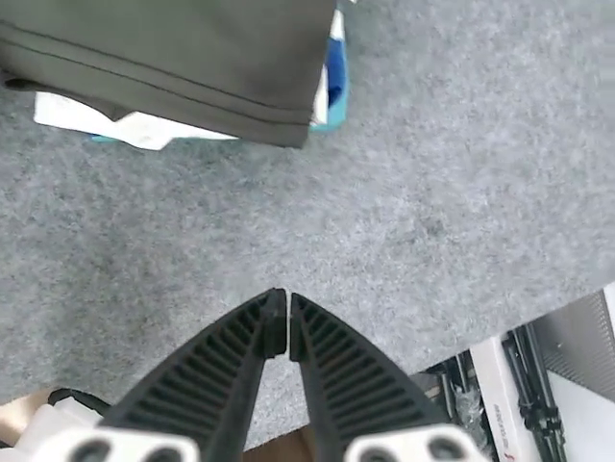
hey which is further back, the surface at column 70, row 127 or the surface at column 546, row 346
The surface at column 546, row 346 is the more distant one.
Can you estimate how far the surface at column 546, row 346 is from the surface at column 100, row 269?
Roughly 109.0 centimeters.
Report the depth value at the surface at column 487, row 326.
Approximately 34.1 centimeters.
